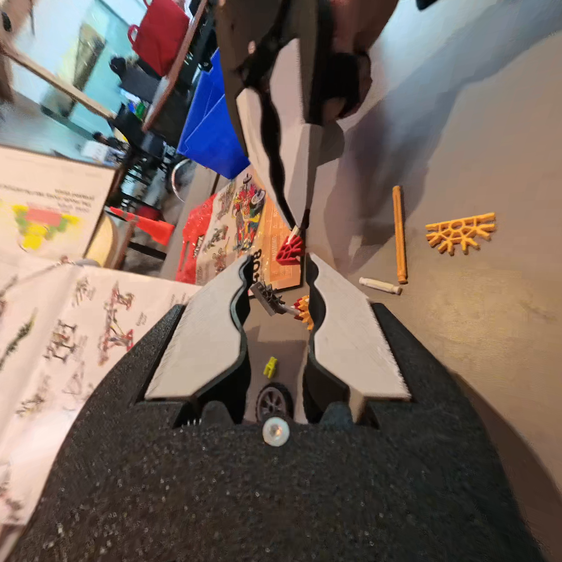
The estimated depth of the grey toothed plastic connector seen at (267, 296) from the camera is 191 mm.
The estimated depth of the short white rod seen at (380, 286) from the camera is 187 mm.
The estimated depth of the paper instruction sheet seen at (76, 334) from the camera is 174 mm.
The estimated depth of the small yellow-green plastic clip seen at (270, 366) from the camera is 238 mm.
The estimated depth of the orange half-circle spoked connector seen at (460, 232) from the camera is 157 mm.
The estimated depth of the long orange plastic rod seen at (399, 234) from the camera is 188 mm.
